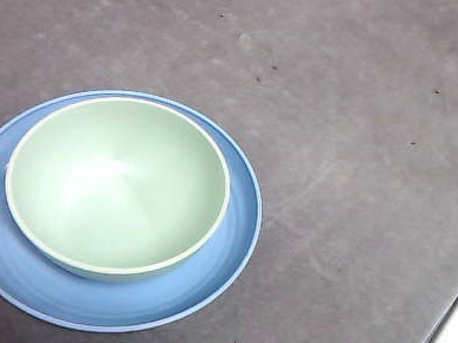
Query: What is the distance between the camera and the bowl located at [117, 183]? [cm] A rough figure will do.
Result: 40 cm
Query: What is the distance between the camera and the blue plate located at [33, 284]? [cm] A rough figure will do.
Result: 35 cm
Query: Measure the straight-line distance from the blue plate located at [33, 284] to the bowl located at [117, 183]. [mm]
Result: 96 mm
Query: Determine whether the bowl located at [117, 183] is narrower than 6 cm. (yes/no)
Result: no
